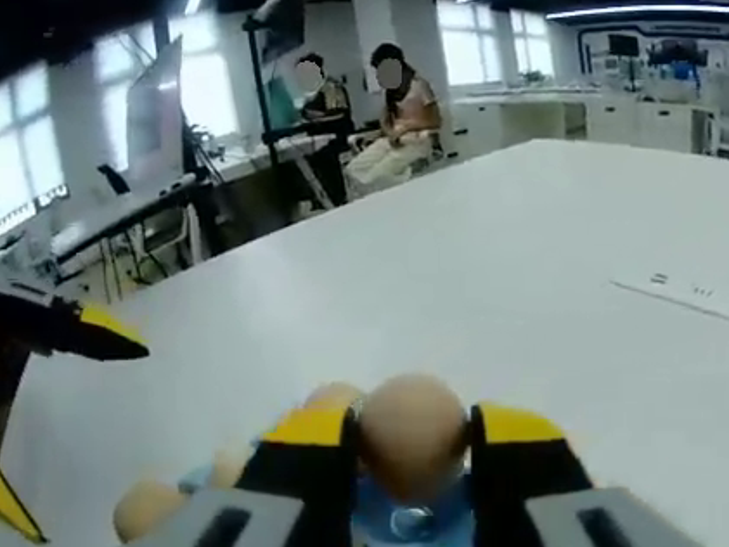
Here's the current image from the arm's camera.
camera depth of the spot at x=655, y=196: 0.38 m
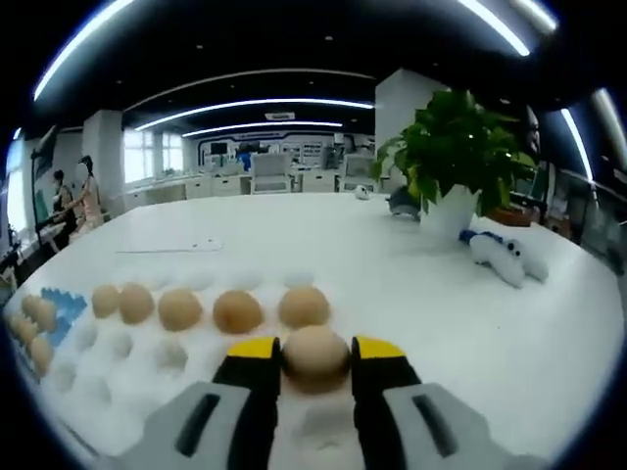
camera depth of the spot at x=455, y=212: 0.36 m
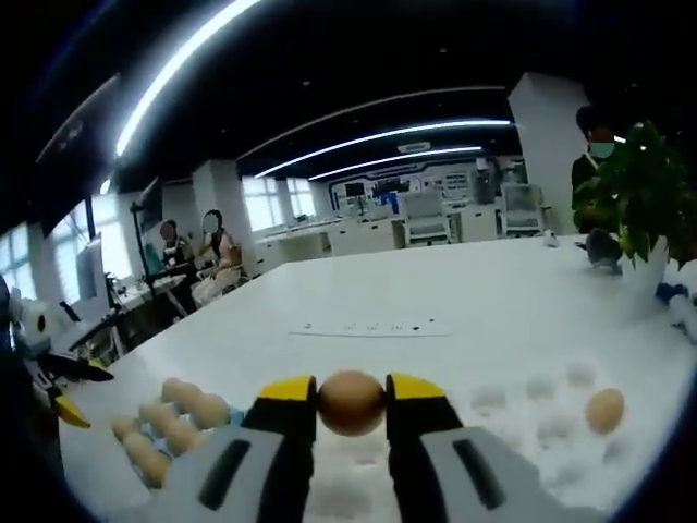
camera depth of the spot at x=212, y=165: 3.36 m
